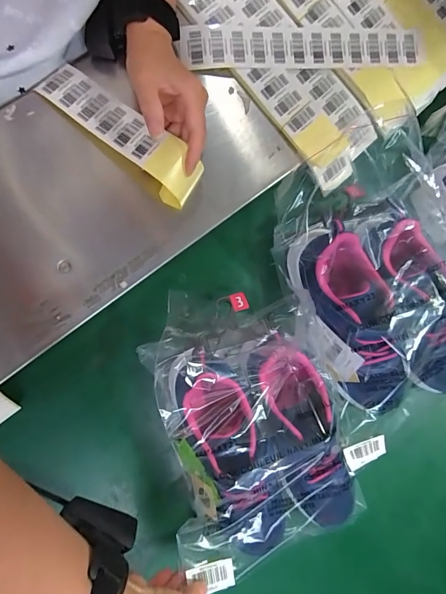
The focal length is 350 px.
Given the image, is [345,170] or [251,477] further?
[345,170]

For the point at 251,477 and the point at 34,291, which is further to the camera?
the point at 34,291

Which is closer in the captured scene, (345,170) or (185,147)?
(185,147)

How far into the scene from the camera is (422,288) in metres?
0.395

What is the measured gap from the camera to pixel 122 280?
1.339ft

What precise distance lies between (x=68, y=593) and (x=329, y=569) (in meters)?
0.367

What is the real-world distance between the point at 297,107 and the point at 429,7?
0.782 feet

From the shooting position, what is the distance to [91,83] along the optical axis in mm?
394

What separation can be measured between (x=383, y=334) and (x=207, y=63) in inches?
14.75

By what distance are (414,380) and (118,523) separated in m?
0.387

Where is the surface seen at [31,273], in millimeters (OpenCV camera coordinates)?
(-284, -34, 521)

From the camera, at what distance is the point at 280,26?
17.00 inches

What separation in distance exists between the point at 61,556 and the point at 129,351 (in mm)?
222

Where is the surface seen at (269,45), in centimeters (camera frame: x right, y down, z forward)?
(5.6, -30.8, 42.9)

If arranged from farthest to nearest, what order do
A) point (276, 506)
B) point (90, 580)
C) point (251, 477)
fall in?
point (276, 506) > point (251, 477) > point (90, 580)

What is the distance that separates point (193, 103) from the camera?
354mm

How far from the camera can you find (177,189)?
38.6 cm

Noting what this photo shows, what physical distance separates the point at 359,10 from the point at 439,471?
2.016 feet

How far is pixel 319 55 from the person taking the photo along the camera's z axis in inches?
17.21

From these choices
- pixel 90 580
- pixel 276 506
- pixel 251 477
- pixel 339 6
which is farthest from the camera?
pixel 339 6

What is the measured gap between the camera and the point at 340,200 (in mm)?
442

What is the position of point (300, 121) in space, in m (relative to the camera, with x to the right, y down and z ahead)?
(0.095, -0.217, 0.434)

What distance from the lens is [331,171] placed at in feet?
1.490
